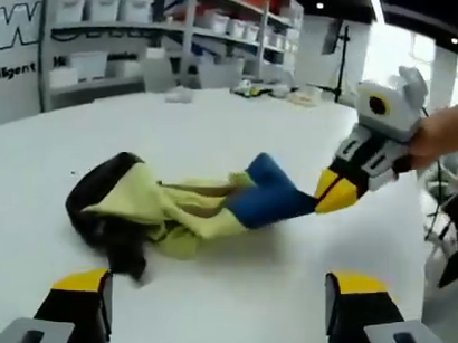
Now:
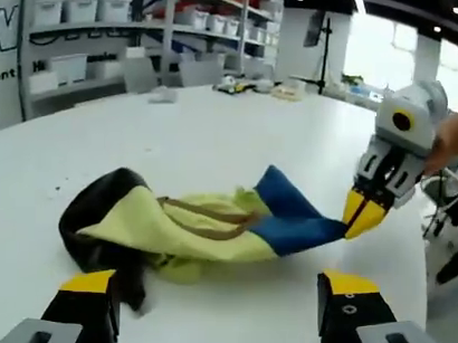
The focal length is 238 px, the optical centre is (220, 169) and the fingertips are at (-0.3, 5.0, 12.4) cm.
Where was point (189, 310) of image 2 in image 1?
[185, 282]
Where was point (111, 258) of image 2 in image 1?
[113, 232]
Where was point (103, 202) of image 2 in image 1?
[106, 181]
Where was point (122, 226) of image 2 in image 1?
[124, 201]
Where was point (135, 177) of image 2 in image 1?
[135, 158]
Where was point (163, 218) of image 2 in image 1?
[160, 194]
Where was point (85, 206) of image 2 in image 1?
[90, 185]
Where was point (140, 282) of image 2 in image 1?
[141, 253]
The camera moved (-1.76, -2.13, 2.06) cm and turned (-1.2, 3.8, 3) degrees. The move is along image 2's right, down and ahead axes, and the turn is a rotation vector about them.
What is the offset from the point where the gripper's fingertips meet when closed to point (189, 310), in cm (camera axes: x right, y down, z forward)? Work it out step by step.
In image 1: (185, 282)
Lens distortion: too large to triangulate
Depth by eye ≈ 20.6 cm
Right of the camera ≈ -3.1 cm
Down from the camera ≈ 14.0 cm
Offset = (right, down, depth) − fingertips = (-3.1, 14.0, 20.6) − (-0.3, 5.0, 12.4) = (-2.8, 9.0, 8.2) cm
Would closing now pinch that exact spot? no
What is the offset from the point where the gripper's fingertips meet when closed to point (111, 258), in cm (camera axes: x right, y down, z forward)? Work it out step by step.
In image 1: (113, 232)
Lens distortion: too large to triangulate
Depth by eye ≈ 21.4 cm
Right of the camera ≈ -11.2 cm
Down from the camera ≈ 9.2 cm
Offset = (right, down, depth) − fingertips = (-11.2, 9.2, 21.4) − (-0.3, 5.0, 12.4) = (-10.9, 4.2, 9.0) cm
Would closing now pinch that exact spot? no
